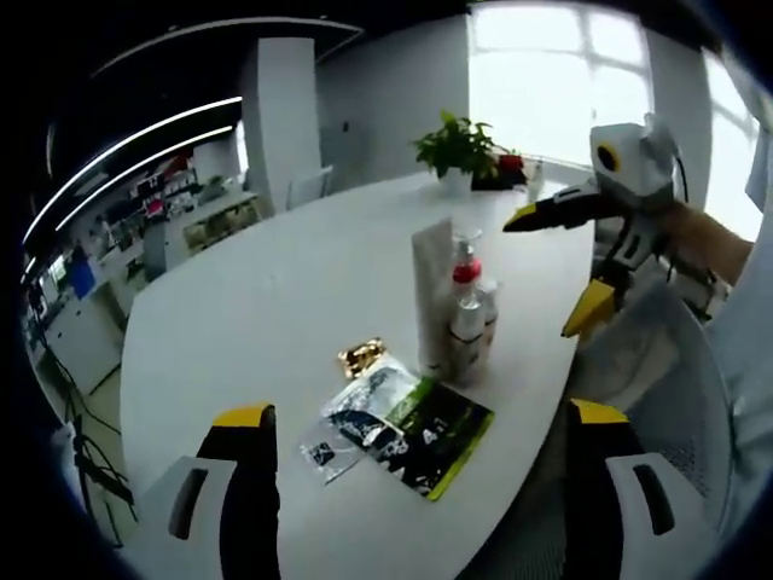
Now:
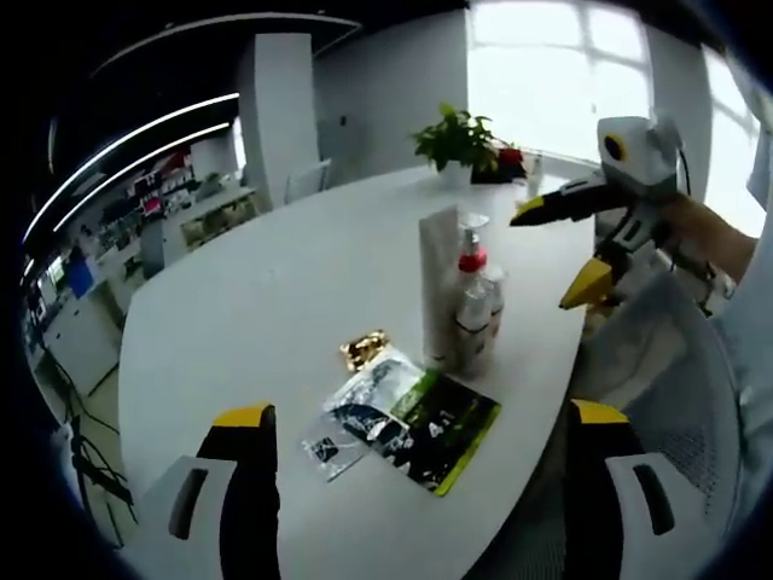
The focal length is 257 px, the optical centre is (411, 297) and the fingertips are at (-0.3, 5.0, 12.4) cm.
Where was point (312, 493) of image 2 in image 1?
[309, 496]
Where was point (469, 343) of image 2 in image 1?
[463, 353]
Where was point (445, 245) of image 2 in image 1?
[438, 260]
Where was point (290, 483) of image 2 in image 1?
[289, 485]
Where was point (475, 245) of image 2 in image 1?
[469, 256]
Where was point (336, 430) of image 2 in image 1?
[333, 435]
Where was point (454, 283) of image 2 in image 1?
[448, 294]
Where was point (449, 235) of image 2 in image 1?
[443, 248]
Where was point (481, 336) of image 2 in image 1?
[475, 346]
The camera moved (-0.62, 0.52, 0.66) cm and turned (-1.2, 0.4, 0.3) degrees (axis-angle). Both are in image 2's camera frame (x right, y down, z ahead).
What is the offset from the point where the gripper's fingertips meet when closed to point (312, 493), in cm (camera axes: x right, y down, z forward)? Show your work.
Match in image 1: (309, 496)
Lens distortion: too large to triangulate
Depth by eye: about 17.4 cm
Right of the camera: about -9.3 cm
Down from the camera: about 18.3 cm
Offset = (right, down, depth) - fingertips = (-9.3, 18.3, 17.4) - (-0.3, 5.0, 12.4) = (-9.0, 13.3, 5.0) cm
Would the fingertips close on that exact spot? no
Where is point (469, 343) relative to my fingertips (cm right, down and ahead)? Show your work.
Match in image 1: (463, 353)
Lens distortion: small
Corrected for the turn = (463, 353) rotated by (1.2, -0.4, -0.3) degrees = (461, 347)
Disparity in x = 461 - 469 = -8 px, too small to triangulate
Depth by eye: about 24.0 cm
Right of the camera = (x - centre x) * depth / focal length = (469 - 411) * 24.0 / 257 = 5.4 cm
Down from the camera = (y - centre y) * depth / focal length = (343 - 297) * 24.0 / 257 = 4.3 cm
Offset = (right, down, depth) - fingertips = (5.4, 4.3, 24.0) - (-0.3, 5.0, 12.4) = (5.7, -0.7, 11.6) cm
Would the fingertips close on that exact spot? no
